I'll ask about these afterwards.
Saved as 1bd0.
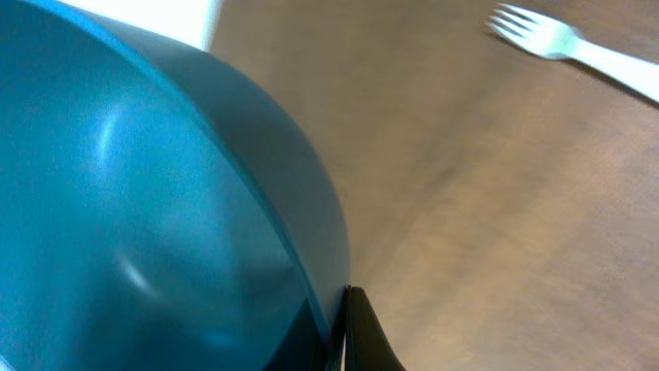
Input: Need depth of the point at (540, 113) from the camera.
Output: Around 0.263 m
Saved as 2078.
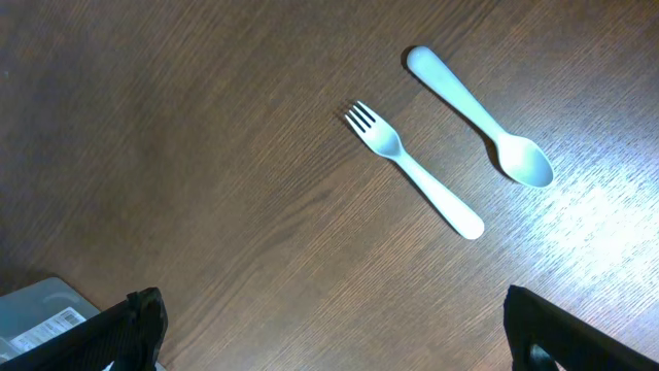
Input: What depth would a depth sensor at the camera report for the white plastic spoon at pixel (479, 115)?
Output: Around 0.280 m
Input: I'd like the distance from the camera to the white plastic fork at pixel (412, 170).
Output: Around 0.294 m
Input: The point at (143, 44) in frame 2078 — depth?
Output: Around 0.302 m
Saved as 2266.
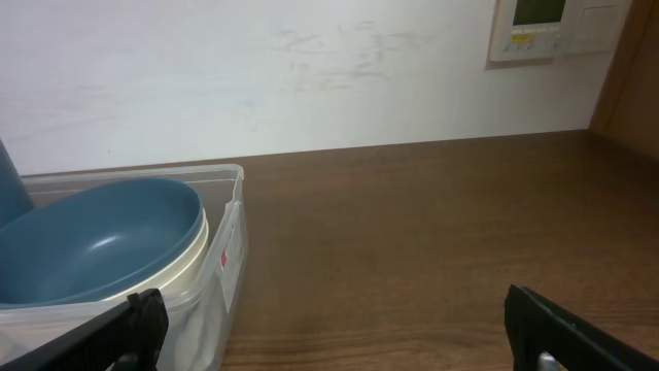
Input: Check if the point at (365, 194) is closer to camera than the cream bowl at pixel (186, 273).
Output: No
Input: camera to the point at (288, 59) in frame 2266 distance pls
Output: Around 0.558 m
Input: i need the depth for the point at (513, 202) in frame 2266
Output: Around 0.444 m
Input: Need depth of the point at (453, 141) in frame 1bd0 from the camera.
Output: Around 0.305 m
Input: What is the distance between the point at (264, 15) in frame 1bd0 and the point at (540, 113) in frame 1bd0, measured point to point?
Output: Around 0.347 m
